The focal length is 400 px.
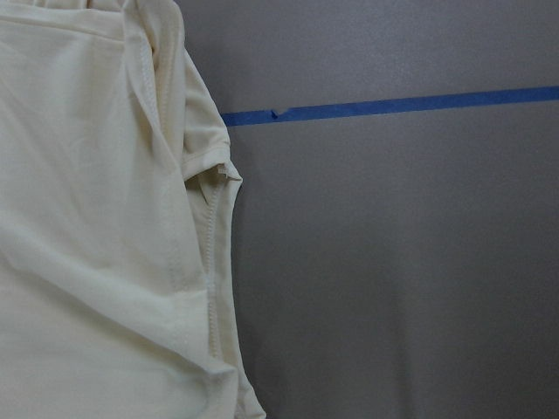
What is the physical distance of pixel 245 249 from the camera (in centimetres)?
27.0

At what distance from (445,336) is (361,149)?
0.132 m

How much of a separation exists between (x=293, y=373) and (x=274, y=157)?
0.142 m

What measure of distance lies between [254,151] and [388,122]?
0.095 meters

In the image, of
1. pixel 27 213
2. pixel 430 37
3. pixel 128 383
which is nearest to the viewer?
pixel 128 383

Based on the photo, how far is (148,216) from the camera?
0.264 meters

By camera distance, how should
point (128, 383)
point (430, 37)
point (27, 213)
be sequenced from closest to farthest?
1. point (128, 383)
2. point (27, 213)
3. point (430, 37)

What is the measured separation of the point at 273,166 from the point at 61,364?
0.602ft

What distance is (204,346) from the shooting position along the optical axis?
0.242 metres

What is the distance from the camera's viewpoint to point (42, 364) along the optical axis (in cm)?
24.8

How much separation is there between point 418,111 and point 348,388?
0.622 feet

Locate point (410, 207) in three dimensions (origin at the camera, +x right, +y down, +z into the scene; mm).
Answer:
(87, -1, 268)

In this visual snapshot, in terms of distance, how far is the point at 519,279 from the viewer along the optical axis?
0.838 ft

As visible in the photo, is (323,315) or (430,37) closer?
(323,315)

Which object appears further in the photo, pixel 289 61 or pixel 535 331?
pixel 289 61

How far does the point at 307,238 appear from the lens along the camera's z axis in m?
0.269

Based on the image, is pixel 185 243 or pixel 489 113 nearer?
pixel 185 243

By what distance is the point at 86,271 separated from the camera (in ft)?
0.844

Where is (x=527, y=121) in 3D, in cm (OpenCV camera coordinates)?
(16.8, -5.9, 27.5)

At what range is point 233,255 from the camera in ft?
0.887

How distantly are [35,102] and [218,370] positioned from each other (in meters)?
0.230

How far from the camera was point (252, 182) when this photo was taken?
0.279m

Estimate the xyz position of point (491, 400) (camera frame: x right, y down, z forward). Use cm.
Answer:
(12.7, 11.6, 24.2)
